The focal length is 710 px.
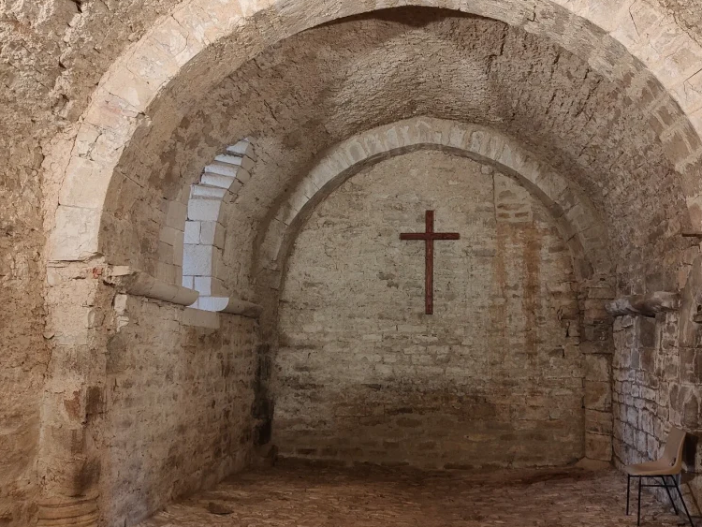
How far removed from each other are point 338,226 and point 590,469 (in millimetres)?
3400

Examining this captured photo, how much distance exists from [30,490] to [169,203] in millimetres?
1929

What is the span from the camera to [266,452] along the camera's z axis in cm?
705

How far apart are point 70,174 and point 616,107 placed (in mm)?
3417

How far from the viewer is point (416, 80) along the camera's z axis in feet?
19.2

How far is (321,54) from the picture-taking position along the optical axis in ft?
16.3

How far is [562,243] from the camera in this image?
7.09m

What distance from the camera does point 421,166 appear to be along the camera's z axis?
7.35 metres

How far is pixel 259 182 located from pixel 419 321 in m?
2.23

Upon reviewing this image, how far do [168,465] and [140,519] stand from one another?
50 centimetres

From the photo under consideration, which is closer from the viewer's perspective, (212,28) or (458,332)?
(212,28)

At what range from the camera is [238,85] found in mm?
4782

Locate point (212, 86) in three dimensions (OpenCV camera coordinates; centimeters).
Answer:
(-83, -106, 428)

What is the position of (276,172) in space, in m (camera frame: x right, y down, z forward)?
(-0.65, -0.80, 6.31)

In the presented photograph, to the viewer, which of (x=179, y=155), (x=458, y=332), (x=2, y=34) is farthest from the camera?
(x=458, y=332)

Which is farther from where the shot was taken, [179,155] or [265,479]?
[265,479]

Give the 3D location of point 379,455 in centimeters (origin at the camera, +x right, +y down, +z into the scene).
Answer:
(29, 192, 716)

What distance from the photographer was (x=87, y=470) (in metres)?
3.81

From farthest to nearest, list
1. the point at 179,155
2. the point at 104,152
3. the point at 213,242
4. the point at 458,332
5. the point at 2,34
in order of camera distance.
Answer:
the point at 458,332, the point at 213,242, the point at 179,155, the point at 104,152, the point at 2,34

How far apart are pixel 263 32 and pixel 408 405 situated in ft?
14.2

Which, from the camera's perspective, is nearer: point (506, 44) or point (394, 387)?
point (506, 44)

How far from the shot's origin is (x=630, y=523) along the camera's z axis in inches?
181

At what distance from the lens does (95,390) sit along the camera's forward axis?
153 inches
